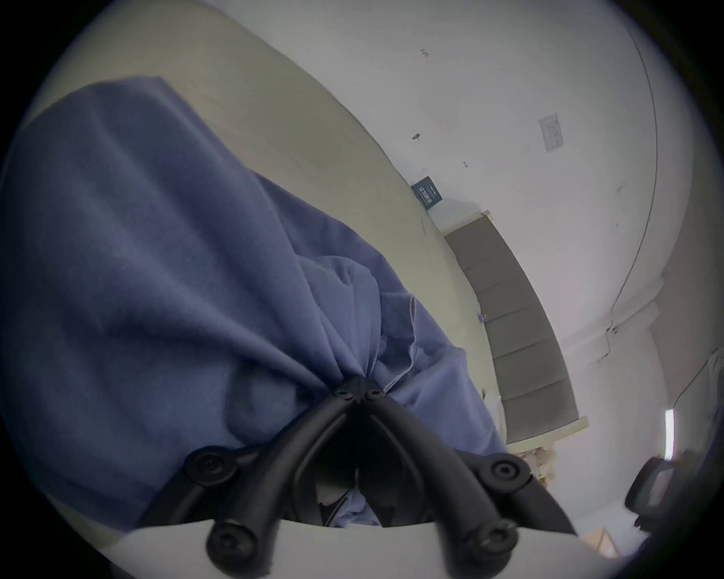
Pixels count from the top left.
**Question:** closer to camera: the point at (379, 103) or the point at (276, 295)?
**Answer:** The point at (276, 295).

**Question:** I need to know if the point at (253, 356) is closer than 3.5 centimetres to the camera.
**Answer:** No.

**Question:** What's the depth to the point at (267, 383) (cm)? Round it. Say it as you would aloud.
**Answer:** Eight centimetres.

